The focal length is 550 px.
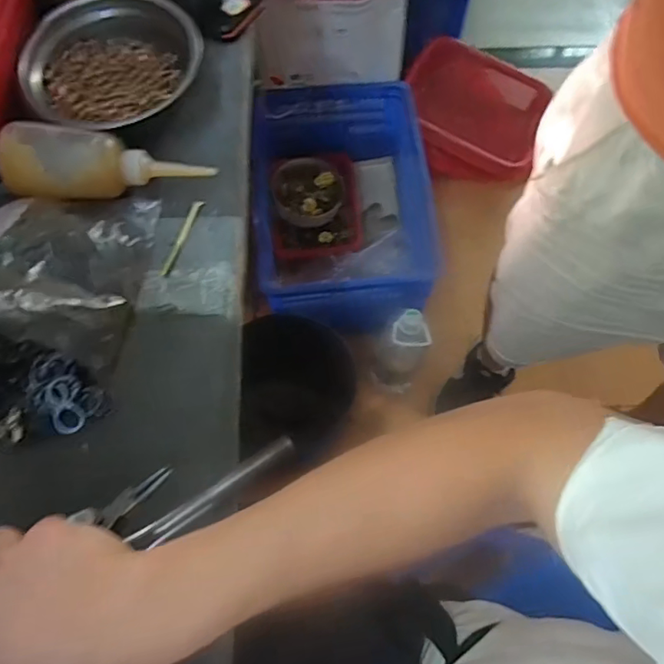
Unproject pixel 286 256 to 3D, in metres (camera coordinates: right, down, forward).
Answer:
(-0.105, -0.174, 1.277)

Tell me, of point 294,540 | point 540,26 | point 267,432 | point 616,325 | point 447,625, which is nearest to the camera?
point 294,540

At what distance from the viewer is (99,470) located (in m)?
0.431

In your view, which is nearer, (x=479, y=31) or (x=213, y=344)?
(x=213, y=344)

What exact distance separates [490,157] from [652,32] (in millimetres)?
1007

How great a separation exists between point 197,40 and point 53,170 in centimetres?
18.1

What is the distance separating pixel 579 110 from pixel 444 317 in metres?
1.001

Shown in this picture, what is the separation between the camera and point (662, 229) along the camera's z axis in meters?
0.434

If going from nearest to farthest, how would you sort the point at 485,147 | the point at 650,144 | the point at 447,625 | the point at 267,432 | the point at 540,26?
the point at 650,144 < the point at 447,625 < the point at 267,432 < the point at 485,147 < the point at 540,26

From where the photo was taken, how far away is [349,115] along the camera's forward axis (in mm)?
1265

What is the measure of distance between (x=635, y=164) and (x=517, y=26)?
1610mm

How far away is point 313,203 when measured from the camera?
1.261m

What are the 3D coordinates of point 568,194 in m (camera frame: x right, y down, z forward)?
(0.208, -0.121, 0.480)

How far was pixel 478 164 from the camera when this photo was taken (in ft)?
4.432

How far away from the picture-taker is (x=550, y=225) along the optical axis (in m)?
0.519

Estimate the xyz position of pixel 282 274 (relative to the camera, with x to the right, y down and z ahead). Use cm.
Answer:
(-11.4, -13.4, 128.5)

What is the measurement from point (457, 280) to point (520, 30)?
2.985 ft

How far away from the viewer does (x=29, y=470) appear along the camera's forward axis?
43.3 centimetres

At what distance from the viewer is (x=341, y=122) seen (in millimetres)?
1269

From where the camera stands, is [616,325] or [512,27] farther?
[512,27]

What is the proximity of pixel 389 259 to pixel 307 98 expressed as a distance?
0.412 metres

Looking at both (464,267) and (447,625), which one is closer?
(447,625)

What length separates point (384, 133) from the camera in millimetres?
1273
